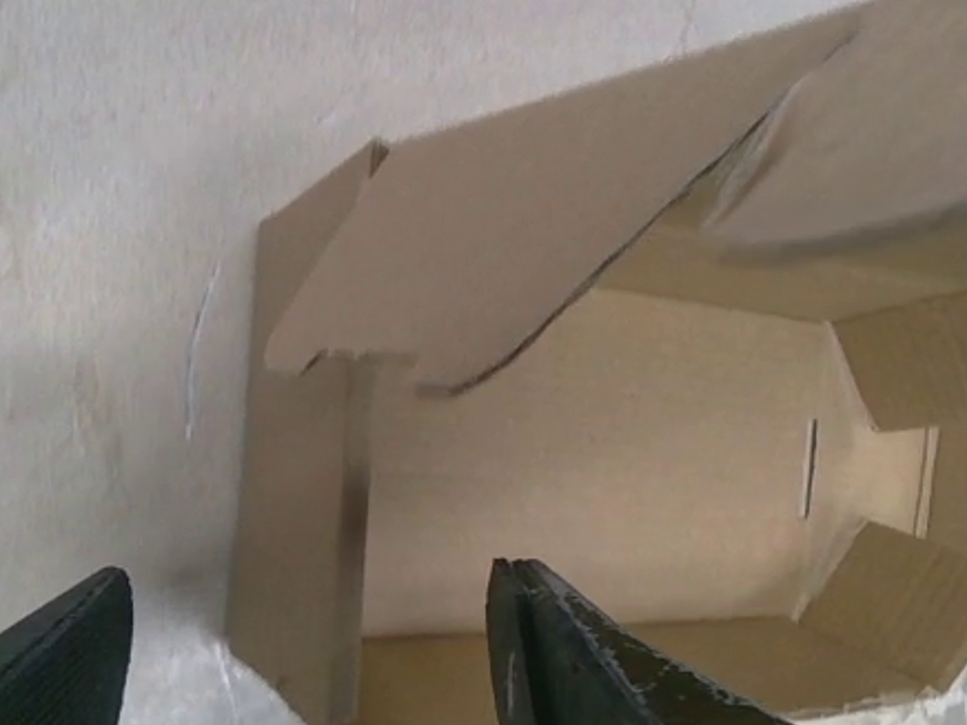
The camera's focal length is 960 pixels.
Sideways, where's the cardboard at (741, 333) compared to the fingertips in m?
right by 0.112 meters
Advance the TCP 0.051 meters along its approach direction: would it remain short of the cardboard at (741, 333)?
yes
